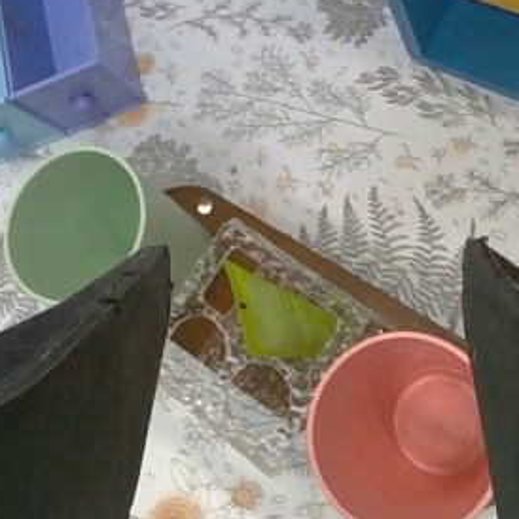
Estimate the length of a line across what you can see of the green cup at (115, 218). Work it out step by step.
Actual span ~ 9.5 cm
Endpoints: (7, 235), (179, 208)
Span in the image = sqrt((179 - 7)**2 + (235 - 208)**2) = 174 px
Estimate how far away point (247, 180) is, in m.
0.55
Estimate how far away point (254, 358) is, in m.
0.40
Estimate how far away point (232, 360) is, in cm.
40.3
